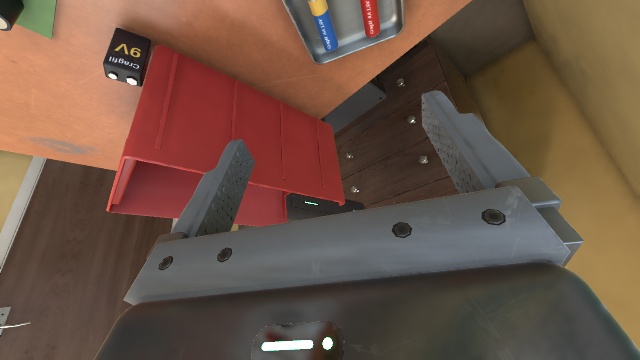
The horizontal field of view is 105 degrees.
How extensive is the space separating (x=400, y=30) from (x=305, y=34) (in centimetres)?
8.6

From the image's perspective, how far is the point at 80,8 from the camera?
7.82 inches

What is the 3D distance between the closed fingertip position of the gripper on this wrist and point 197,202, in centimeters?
8.3

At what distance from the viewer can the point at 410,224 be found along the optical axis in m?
0.062

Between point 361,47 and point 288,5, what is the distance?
76mm

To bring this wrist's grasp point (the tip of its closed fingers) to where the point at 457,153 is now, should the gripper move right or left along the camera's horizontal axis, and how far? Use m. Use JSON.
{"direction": "right", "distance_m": 0.048}

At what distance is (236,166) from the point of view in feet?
0.472

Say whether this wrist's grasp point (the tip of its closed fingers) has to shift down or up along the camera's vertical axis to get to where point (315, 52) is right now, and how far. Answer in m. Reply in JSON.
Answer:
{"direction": "up", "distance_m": 0.099}

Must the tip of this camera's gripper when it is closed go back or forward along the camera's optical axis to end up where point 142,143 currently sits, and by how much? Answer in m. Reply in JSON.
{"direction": "forward", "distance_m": 0.034}

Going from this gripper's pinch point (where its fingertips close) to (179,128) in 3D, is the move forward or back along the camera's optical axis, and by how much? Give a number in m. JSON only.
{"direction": "forward", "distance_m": 0.058}

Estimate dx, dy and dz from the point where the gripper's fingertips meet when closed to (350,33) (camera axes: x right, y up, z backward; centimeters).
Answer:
(2.4, 11.1, -8.4)

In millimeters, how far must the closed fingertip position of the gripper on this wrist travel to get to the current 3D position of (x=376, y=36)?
141

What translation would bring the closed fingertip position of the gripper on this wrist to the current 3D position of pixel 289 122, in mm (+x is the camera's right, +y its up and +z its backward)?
(-44, 42, -156)

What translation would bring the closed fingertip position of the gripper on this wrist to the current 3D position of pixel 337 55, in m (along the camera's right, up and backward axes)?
(0.012, 0.093, -0.090)

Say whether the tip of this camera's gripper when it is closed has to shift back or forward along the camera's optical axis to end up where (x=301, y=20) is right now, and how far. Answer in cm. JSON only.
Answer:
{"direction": "forward", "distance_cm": 6.7}

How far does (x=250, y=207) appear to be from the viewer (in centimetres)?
39.1

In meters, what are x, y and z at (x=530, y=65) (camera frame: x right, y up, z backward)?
(0.974, 0.530, -1.138)

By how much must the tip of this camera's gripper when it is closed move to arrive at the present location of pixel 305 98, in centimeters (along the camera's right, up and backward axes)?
(-2.4, 7.5, -16.3)

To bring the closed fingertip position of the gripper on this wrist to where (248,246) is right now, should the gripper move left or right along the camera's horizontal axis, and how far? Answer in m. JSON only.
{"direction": "left", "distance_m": 0.026}

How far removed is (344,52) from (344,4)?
3.9 centimetres
